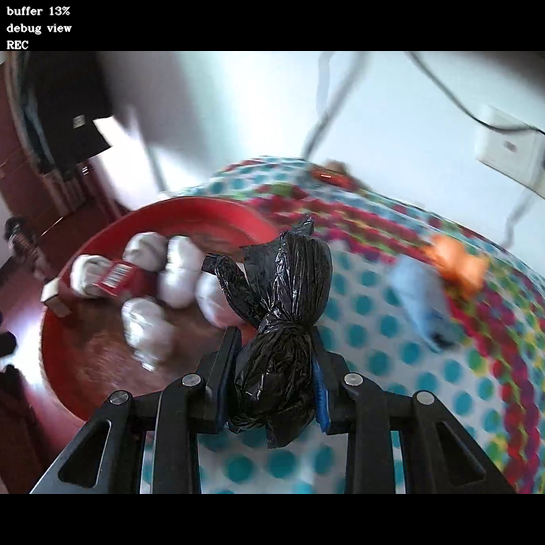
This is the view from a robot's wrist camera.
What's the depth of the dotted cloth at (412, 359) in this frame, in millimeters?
186 mm
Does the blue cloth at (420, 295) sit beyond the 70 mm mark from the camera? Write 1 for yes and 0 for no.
1
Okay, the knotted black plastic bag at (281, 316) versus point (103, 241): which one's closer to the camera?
the knotted black plastic bag at (281, 316)
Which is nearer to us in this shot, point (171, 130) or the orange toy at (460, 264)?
the orange toy at (460, 264)
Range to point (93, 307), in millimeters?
253 mm
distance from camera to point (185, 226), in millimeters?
345 mm
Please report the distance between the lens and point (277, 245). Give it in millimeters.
131 mm
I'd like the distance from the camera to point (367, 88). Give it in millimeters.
260 mm
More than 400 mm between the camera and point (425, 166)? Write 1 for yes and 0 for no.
0
